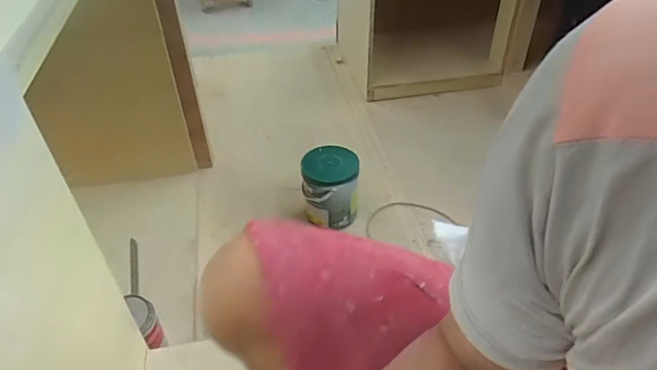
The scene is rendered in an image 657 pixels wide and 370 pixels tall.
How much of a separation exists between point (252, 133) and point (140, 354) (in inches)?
53.06

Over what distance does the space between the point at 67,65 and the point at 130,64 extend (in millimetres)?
175

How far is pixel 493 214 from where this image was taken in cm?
23.4

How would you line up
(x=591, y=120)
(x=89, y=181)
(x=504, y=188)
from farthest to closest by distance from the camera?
(x=89, y=181), (x=504, y=188), (x=591, y=120)

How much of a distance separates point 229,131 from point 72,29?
0.747 m

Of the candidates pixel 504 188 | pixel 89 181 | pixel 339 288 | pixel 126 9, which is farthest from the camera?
pixel 89 181

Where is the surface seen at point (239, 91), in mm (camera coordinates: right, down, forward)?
(-351, -365, 1870)

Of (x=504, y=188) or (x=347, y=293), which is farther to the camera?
(x=347, y=293)

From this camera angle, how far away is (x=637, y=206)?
176mm

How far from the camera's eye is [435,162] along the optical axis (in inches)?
64.56

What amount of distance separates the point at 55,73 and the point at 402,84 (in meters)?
1.255

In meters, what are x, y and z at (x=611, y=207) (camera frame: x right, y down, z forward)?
(0.108, 0.009, 0.183)

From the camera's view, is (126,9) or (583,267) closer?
(583,267)

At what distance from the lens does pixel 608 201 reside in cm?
18.2

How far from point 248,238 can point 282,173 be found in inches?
67.54

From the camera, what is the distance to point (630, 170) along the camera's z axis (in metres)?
0.174

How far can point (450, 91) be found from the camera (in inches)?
79.03

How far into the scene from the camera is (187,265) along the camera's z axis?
1361 mm

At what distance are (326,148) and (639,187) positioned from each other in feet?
4.194

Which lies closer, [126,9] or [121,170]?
[126,9]

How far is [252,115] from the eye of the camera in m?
1.934

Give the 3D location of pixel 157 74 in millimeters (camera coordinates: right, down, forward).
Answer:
(-501, -323, 1397)

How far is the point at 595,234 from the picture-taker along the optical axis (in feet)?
0.624
